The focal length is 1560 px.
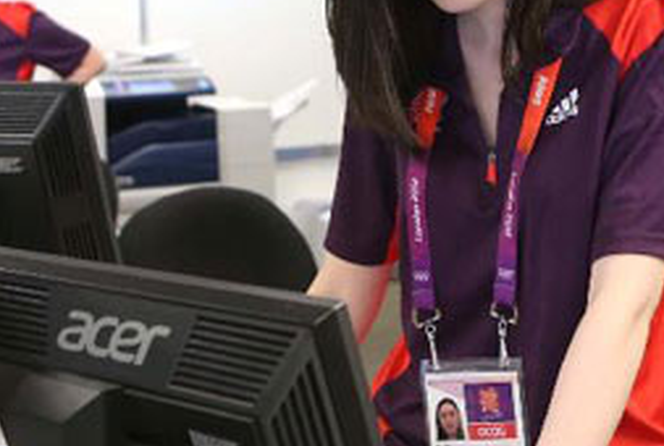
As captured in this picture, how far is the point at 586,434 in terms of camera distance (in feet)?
4.57

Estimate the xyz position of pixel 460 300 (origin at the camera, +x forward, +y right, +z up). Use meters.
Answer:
(1.64, 0.13, -0.08)

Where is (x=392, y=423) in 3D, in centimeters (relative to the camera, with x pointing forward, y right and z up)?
(174, 7, -22)

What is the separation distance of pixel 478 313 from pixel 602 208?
193mm

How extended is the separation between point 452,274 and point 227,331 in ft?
2.08

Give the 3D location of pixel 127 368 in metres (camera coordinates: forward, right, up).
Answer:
(1.08, -0.14, -0.10)

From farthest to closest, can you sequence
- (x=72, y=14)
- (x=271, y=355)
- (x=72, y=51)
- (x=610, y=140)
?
(x=72, y=14) → (x=72, y=51) → (x=610, y=140) → (x=271, y=355)

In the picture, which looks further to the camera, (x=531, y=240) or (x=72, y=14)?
(x=72, y=14)

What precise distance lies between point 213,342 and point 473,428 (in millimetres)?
612

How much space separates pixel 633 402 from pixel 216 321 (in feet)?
2.12

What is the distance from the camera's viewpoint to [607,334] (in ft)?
4.68

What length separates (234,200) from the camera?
9.05ft

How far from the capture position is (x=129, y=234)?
8.79 feet

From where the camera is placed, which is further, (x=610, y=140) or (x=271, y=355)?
(x=610, y=140)

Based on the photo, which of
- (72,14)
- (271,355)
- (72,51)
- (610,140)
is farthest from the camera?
(72,14)

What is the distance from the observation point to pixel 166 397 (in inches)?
41.8

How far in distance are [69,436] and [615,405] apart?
0.55 meters

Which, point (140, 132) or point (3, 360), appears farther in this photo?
point (140, 132)

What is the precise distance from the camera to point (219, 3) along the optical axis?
322 inches

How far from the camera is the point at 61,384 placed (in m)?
1.12

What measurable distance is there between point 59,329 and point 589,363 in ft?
1.69

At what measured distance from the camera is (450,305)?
1.65 meters

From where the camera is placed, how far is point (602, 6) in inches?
62.4
